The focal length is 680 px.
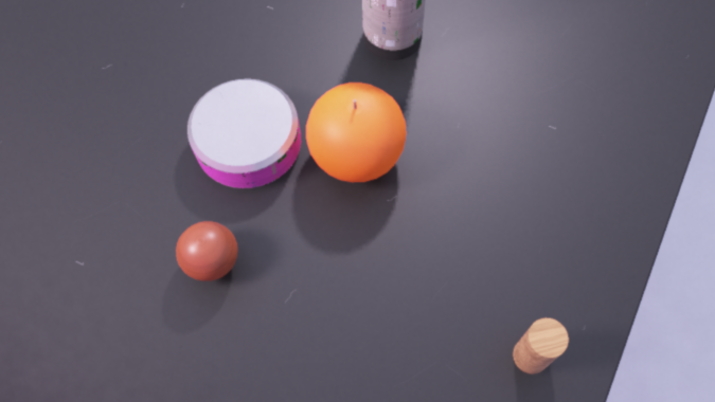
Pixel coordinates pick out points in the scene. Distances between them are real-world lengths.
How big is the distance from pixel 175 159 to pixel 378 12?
0.202 meters

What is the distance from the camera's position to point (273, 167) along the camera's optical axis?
20.82 inches

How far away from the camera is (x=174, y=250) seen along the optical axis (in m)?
0.529

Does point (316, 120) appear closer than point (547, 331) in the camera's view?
No

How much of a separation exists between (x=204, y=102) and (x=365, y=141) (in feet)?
0.457

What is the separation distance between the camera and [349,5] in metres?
0.623

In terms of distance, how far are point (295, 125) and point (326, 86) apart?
0.230 ft

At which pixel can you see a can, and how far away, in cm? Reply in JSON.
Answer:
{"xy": [245, 133], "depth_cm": 52.9}

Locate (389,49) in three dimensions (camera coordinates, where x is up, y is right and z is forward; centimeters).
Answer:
(13.0, 2.7, 58.2)

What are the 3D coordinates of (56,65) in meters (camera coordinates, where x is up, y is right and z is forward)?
(0.117, -0.258, 0.602)

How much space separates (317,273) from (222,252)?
0.239 feet

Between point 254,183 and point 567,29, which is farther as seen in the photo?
point 567,29

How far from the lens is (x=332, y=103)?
0.501 metres

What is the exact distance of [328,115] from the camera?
497 mm

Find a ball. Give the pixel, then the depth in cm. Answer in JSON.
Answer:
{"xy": [207, 251], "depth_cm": 48.3}

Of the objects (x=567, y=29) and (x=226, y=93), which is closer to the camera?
(x=226, y=93)

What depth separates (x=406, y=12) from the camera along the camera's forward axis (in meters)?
0.541

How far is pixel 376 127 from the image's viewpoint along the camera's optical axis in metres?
0.493

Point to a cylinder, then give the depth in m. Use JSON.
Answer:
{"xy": [540, 345], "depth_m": 0.435}

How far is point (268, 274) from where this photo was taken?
1.701ft
